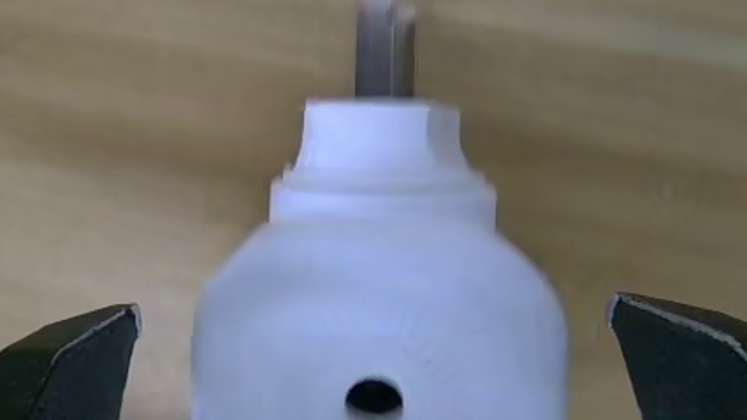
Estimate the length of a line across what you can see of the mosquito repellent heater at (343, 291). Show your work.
Actual size ≈ 4.9 cm
Edges: (204, 291), (552, 291)
Size in pixels = 552 − 204 = 348 px
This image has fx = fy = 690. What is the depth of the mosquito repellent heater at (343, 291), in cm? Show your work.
Distance from the camera = focal length × actual size / size in pixels = 690 × 4.9 / 348 = 9.7 cm
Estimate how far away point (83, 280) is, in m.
0.137
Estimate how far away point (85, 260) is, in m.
0.136
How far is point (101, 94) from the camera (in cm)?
13.1
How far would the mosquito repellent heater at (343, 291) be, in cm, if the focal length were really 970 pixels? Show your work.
Distance from the camera = focal length × actual size / size in pixels = 970 × 4.9 / 348 = 13.7 cm
